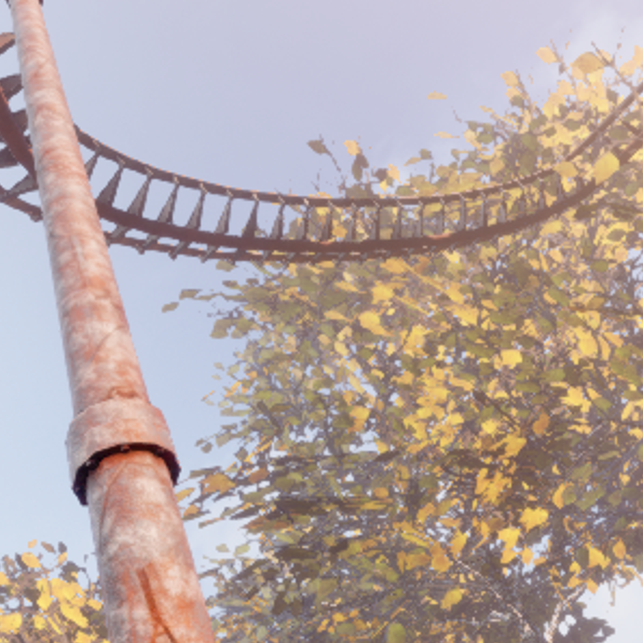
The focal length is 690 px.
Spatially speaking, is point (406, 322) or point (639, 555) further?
point (639, 555)

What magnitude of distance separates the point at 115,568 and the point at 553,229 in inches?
1286

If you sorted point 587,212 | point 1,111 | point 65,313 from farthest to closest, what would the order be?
1. point 587,212
2. point 1,111
3. point 65,313

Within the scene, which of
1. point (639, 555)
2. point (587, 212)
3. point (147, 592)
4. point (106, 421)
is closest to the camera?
point (147, 592)

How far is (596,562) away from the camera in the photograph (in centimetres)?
3027

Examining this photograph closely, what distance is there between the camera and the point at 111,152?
17.0 metres

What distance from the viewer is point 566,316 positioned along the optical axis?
25321mm

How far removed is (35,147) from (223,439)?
40610mm

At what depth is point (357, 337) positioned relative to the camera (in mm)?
28940

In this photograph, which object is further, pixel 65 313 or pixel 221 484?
pixel 221 484

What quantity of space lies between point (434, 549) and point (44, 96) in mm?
27782

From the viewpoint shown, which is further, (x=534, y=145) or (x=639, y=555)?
(x=639, y=555)

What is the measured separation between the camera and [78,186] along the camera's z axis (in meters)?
2.30

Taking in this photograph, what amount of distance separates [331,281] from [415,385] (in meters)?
11.9

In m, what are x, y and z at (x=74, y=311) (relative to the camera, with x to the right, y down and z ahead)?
(-0.59, -0.01, 1.74)

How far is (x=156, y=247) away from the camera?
64.9 ft

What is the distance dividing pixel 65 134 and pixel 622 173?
3586 centimetres

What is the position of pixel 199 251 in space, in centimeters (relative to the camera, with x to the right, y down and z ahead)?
(-343, -190, 2070)

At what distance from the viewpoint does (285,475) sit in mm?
29055

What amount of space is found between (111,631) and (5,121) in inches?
545

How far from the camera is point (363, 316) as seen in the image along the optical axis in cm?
3305

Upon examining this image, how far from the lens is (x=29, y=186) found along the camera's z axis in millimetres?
15532

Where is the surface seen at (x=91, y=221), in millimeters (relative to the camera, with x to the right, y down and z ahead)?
(-666, -281, 2143)
